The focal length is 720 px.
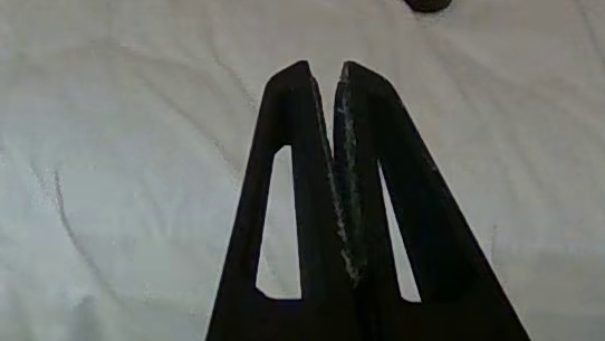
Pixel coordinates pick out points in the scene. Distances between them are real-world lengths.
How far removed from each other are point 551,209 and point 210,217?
25.4cm

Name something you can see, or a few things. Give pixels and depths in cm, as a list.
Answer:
- bed (10, 45): 62.9 cm

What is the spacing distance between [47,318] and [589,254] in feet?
1.368

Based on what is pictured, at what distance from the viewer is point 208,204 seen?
0.541 m

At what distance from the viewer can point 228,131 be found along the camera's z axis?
0.573m

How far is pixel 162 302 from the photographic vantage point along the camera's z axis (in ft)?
1.824

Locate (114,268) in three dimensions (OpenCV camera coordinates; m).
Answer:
(-0.142, 0.073, 0.545)

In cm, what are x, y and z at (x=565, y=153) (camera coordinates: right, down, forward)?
(20.4, -1.4, 57.3)

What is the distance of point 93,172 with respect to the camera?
1.786ft

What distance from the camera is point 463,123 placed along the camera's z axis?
1.925ft

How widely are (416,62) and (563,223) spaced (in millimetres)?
184

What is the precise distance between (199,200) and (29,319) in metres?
0.170

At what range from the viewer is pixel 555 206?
551 mm

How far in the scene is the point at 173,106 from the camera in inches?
22.97

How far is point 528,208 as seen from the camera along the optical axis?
0.549m
